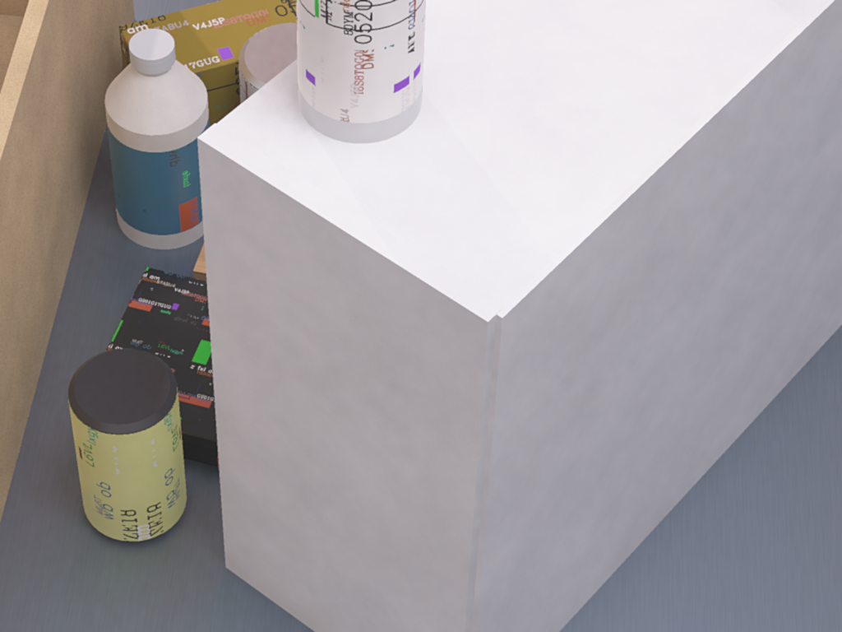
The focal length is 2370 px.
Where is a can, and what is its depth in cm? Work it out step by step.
Pixel: (128, 443)
Opposite edges: (76, 449), (181, 440)
Size in the image = √((181 − 76)² + (449 − 440)²) = 105 px
Actual size ≈ 6.4 cm
Depth = focal length × actual size ÷ size in the image = 2370 × 6.4 ÷ 105 = 144.5 cm
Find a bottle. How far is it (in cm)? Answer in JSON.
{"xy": [156, 144], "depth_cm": 159.0}
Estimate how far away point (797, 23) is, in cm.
127.0
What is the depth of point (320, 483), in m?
1.346
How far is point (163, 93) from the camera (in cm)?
157.6
